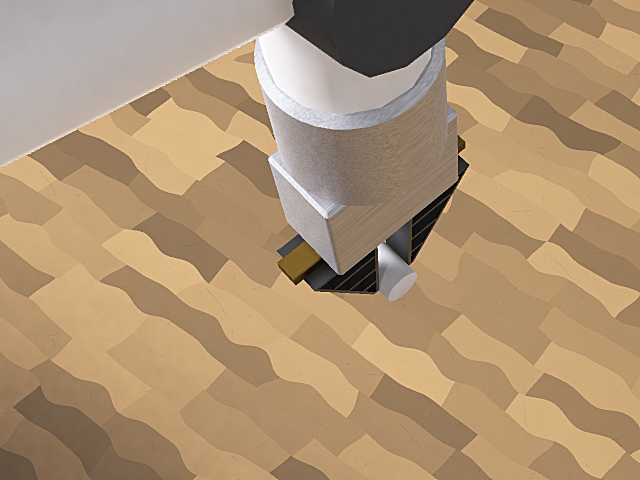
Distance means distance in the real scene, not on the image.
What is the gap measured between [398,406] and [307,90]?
1.36 m

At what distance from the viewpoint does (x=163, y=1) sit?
0.27 metres

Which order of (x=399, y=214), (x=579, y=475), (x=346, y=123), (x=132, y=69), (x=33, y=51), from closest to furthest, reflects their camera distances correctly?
(x=33, y=51) → (x=132, y=69) → (x=346, y=123) → (x=399, y=214) → (x=579, y=475)

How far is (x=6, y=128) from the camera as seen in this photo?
0.827ft

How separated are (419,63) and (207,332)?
1436 millimetres

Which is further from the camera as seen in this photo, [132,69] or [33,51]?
[132,69]

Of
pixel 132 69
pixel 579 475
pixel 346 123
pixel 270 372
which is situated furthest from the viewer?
pixel 270 372

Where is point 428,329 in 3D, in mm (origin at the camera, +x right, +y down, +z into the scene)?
(161, 132, 1768)

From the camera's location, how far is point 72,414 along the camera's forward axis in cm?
170.7

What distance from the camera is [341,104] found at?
367 millimetres

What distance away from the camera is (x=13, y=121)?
0.827ft

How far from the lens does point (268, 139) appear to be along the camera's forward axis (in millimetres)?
1992

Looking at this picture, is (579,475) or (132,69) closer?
(132,69)

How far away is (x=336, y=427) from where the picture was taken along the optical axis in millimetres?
1680

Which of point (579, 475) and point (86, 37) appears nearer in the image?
point (86, 37)

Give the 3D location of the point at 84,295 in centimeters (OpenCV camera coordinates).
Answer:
(-36.0, 8.5, 182.5)

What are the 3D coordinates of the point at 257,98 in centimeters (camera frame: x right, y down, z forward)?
(-10.7, -24.2, 204.7)

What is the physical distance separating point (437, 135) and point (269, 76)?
0.210 feet

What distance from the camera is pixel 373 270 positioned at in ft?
1.66

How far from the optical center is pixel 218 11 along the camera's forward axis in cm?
27.8

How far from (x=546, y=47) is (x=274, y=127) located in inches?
69.40

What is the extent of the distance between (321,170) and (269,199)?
59.87 inches

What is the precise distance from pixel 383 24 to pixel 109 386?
4.869 ft
